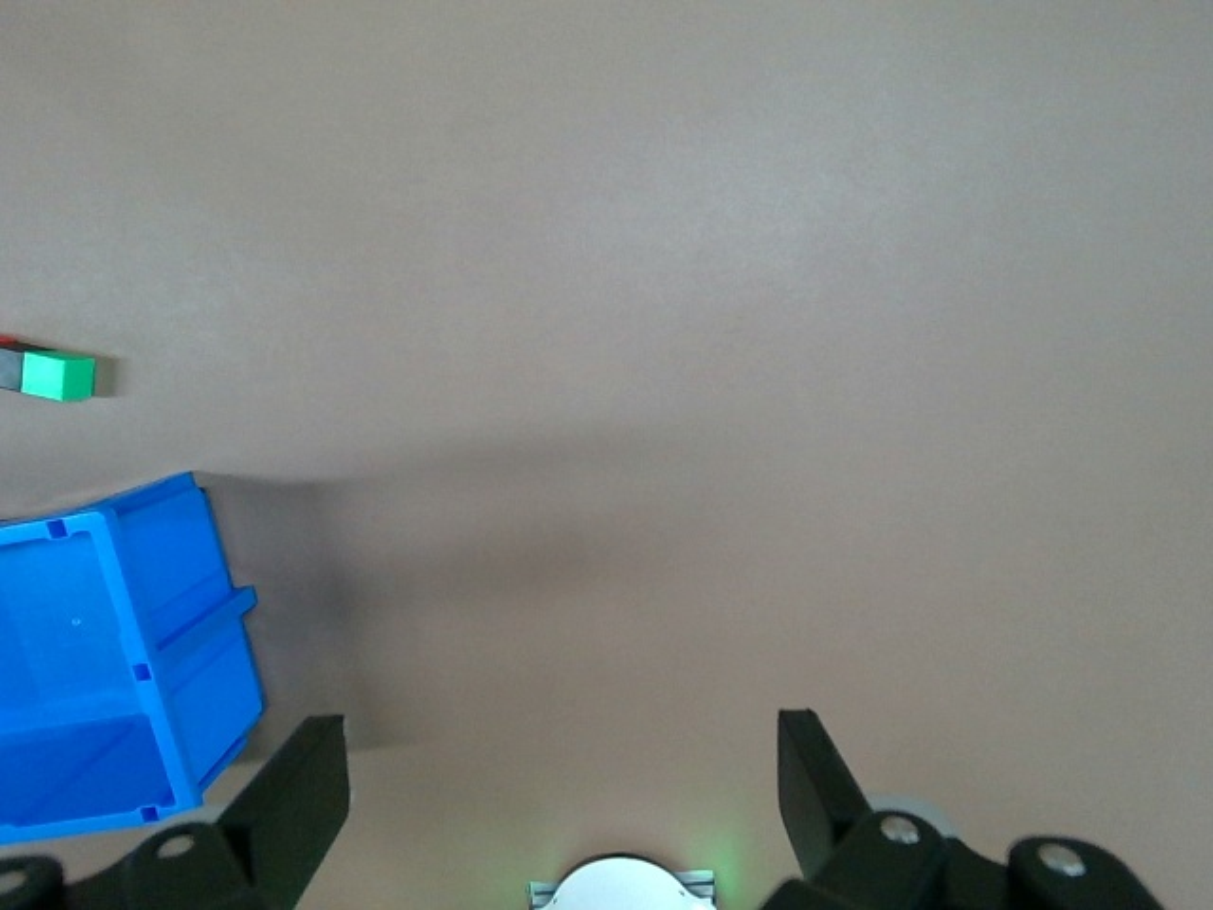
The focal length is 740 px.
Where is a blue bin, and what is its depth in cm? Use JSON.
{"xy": [99, 711], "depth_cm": 70.7}
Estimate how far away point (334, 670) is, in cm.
69.7
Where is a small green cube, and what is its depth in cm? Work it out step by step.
Location: (57, 374)
Opposite edges: (57, 351), (57, 399)
Size in the image = 399 − 351 = 48 px
Actual size ≈ 3.9 cm
Distance = focal length × actual size ÷ size in the image = 740 × 3.9 ÷ 48 = 60.1 cm
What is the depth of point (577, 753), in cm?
70.2
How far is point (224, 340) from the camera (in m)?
0.63
